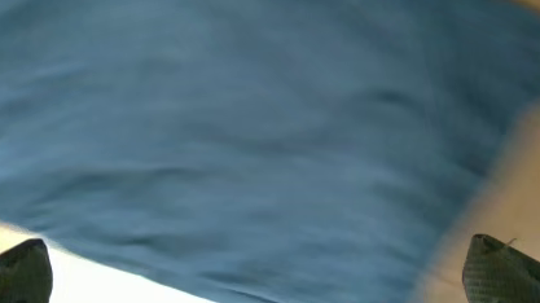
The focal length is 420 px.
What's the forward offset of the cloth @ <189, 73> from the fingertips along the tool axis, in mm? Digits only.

206

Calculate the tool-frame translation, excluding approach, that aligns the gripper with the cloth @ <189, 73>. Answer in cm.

left by 4.6; down by 2.2

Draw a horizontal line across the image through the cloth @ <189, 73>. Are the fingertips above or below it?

below

